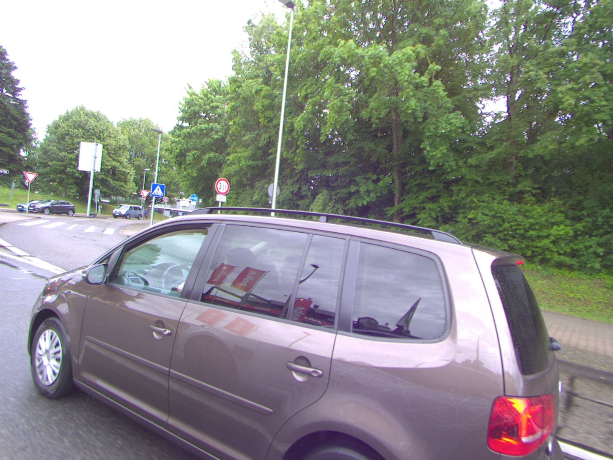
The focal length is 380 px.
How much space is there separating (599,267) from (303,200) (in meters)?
15.6

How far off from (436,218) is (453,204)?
934 millimetres

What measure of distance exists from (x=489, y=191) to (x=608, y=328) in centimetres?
721

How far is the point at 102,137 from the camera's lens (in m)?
56.8

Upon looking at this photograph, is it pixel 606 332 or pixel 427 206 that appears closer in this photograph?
pixel 606 332

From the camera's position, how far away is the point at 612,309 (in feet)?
37.3

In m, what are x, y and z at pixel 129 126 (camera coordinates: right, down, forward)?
(-35.22, -19.82, 77.66)

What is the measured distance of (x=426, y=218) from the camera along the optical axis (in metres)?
17.0

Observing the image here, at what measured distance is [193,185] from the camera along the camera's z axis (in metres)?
34.7

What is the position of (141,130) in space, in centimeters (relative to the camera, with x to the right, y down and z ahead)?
(-3261, -1890, 7676)

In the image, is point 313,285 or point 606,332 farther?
point 606,332

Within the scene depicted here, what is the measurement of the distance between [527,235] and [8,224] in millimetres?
25760

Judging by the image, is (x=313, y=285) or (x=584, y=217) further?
(x=584, y=217)

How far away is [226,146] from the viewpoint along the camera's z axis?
32.3 meters

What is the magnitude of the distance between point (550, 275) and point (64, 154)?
58.2m

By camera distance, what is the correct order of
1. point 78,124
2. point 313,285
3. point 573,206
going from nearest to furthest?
point 313,285, point 573,206, point 78,124

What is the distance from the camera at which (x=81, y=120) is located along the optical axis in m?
55.1

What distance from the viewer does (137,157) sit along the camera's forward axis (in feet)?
265

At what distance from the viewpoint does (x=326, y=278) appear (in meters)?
2.96

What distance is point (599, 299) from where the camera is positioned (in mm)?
11856

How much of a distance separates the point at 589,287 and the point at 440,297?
42.6 ft

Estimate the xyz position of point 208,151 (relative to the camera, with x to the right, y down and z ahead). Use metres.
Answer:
(-9.76, -7.58, 38.63)

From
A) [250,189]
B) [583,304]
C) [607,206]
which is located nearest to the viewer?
[583,304]
